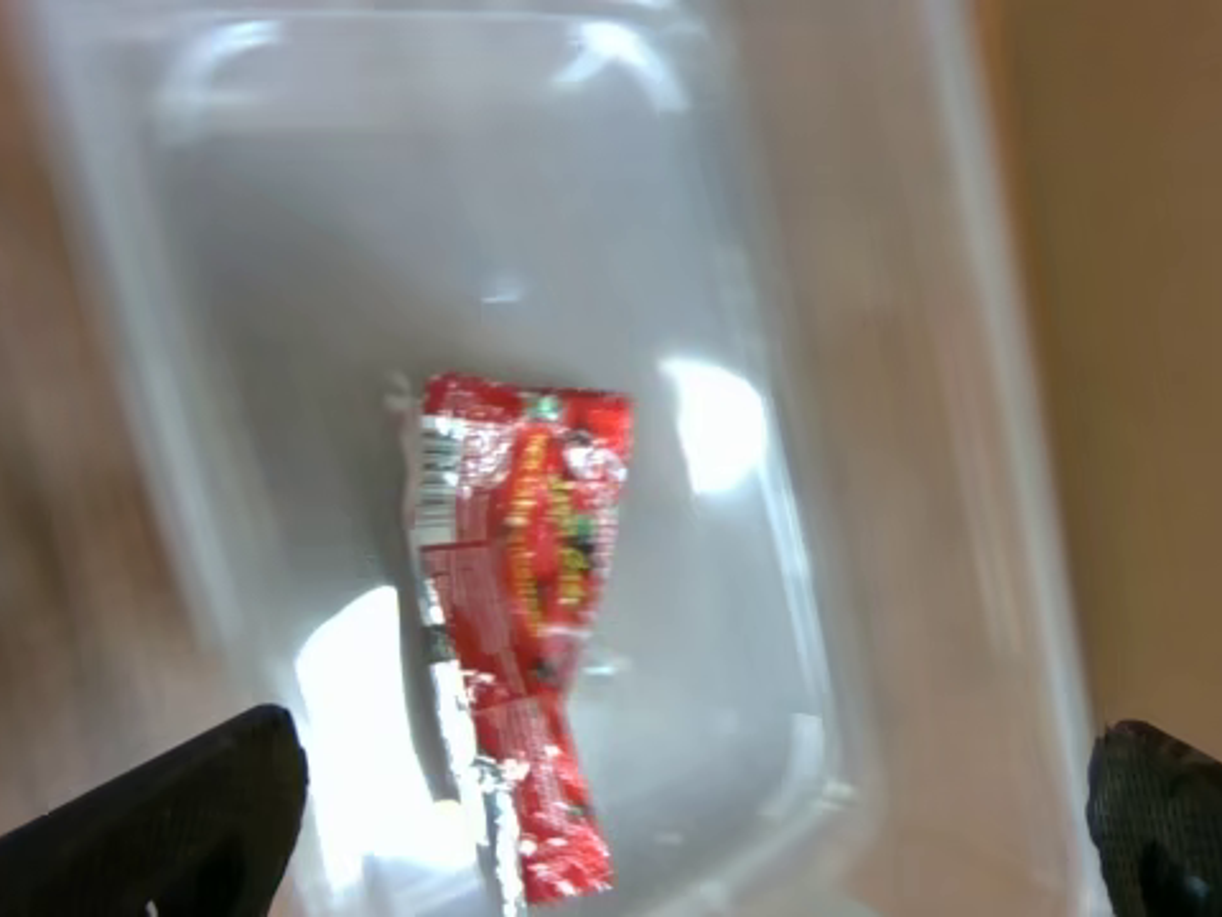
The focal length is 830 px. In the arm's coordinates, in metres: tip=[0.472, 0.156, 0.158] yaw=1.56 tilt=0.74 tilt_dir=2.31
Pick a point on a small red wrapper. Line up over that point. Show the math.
Small red wrapper: pixel (523, 447)
Spot straight below the gripper: (377, 590)
Offset right in the picture ≈ 0.030 m
Offset up in the picture ≈ 0.039 m
Picture right, in the arm's axes = (cos(yaw), sin(yaw)) = (cos(1.56), sin(1.56)) = (0.011, 1.000)
Picture up, in the arm's axes = (-sin(yaw), cos(yaw)) = (-1.000, 0.011)
Move = offset right · picture right + offset up · picture up = 0.030 · (0.011, 1.000) + 0.039 · (-1.000, 0.011) = (-0.039, 0.030) m
Goal = tip + move = (0.472, 0.156) + (-0.039, 0.030) = (0.433, 0.186) m
Distance to move = √((-0.039)² + 0.030²) = 0.049 m
Lined up before moving (within 0.02 m)? 0.049 ≥ 0.02, so no
